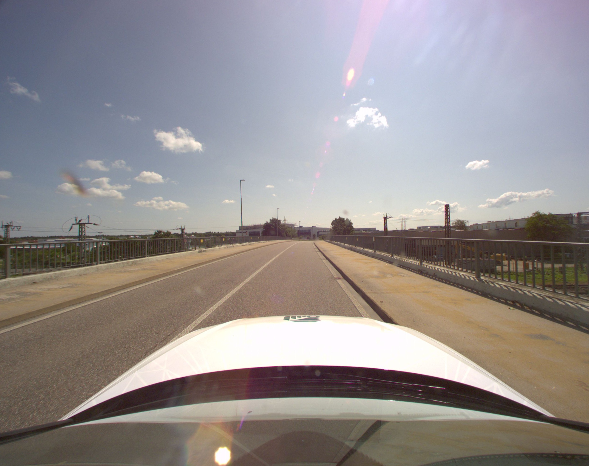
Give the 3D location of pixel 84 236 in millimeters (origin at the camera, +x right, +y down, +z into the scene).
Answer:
(-24632, 542, 25308)

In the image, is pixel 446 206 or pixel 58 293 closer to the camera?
pixel 58 293

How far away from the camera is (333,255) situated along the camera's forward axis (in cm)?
1371

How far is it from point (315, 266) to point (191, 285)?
5.32 meters

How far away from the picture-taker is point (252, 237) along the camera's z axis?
107 feet

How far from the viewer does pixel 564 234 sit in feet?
201

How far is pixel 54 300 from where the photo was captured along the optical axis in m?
4.62

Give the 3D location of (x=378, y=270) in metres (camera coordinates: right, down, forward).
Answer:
(2.84, 1.37, 7.84)

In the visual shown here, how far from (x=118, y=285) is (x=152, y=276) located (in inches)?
50.8

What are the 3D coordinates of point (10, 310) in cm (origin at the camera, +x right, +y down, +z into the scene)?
(-532, 143, 407)

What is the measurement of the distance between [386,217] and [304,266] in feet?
129

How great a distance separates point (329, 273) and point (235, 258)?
754 cm

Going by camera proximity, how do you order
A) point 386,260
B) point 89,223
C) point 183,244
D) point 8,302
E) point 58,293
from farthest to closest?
point 89,223 → point 183,244 → point 386,260 → point 58,293 → point 8,302

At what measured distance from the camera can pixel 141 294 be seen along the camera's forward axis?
225 inches

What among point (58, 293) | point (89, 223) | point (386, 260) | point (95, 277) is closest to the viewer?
point (58, 293)

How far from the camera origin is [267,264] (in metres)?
11.1

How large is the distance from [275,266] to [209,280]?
3.45m

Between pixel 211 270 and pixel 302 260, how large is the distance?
16.2 ft

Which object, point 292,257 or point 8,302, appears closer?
point 8,302

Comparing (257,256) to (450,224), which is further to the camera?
(450,224)

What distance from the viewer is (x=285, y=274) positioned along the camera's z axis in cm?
833

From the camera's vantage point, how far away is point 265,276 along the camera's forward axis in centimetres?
778

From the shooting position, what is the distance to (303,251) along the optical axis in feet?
61.3
